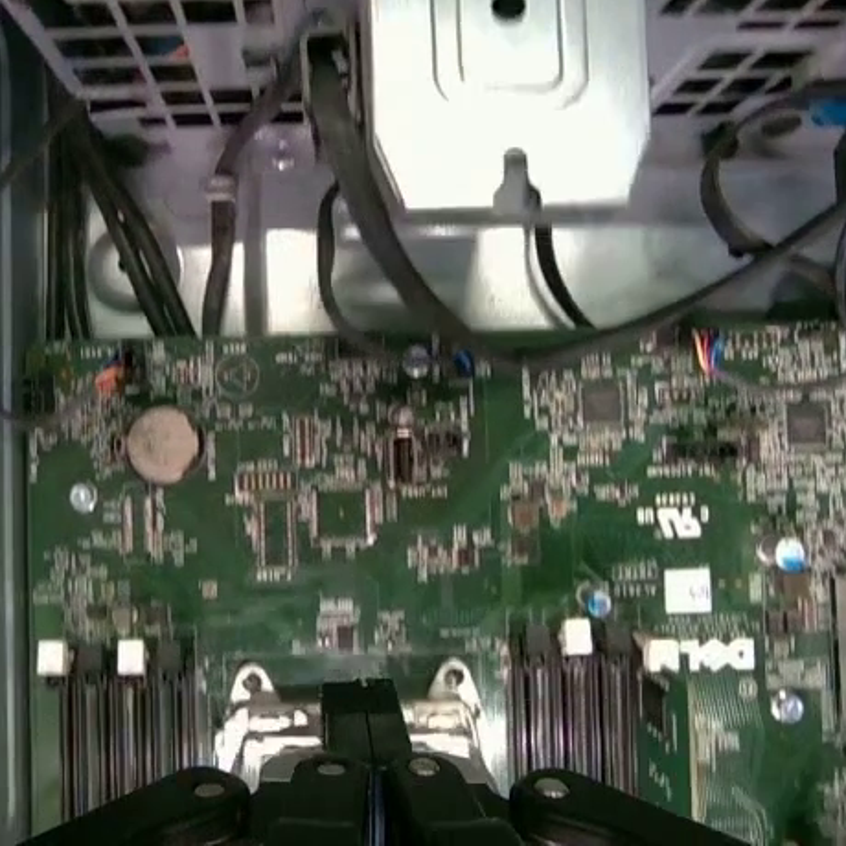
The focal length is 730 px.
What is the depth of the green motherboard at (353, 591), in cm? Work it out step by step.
Real size ≈ 22.5 cm
Endpoints: (30, 591), (834, 591)
Size in the image = 834 - 30 = 804 px
Depth = focal length * real size / size in the image = 730 * 22.5 / 804 = 20.4 cm
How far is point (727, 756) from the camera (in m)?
0.20
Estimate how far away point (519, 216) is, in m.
0.13
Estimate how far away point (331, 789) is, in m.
0.10
